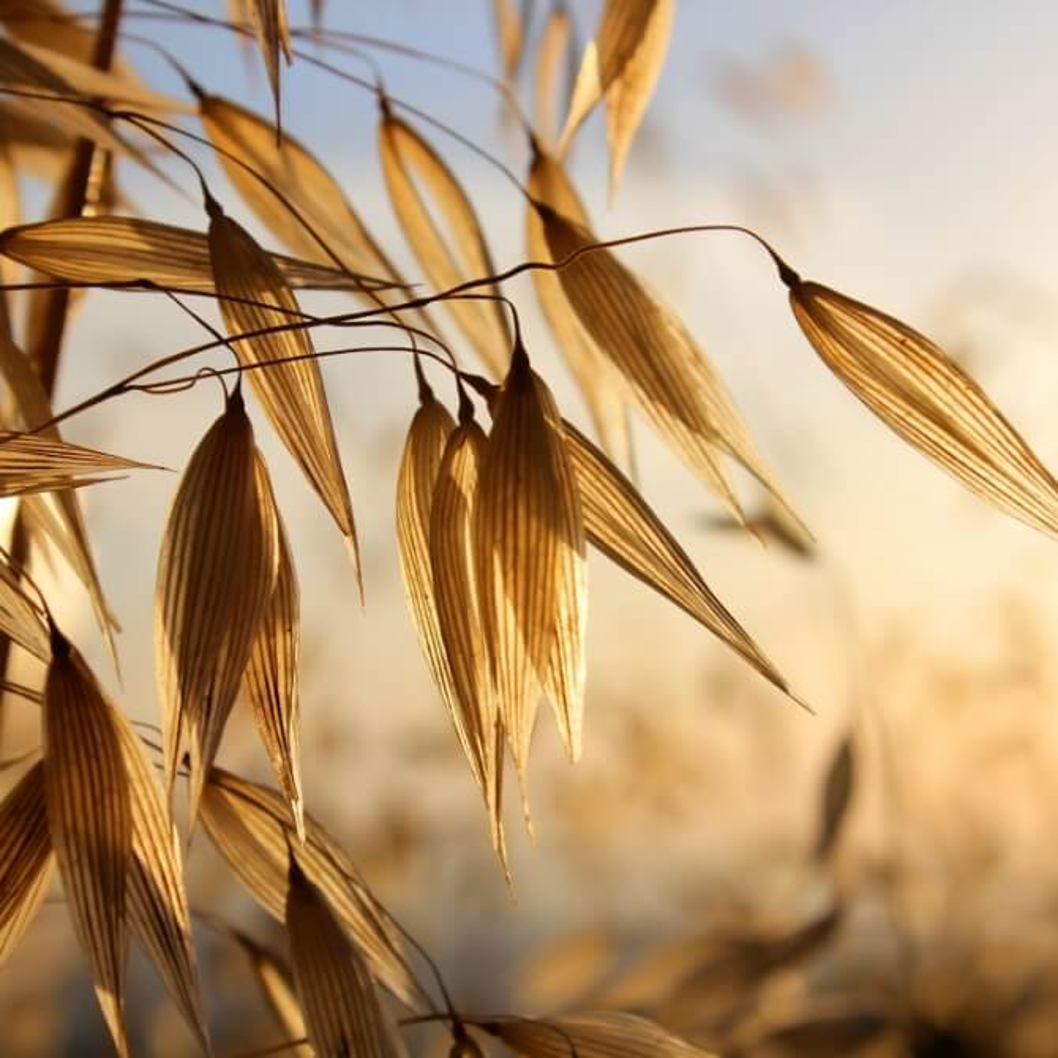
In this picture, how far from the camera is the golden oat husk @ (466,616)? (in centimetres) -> 11.5 centimetres
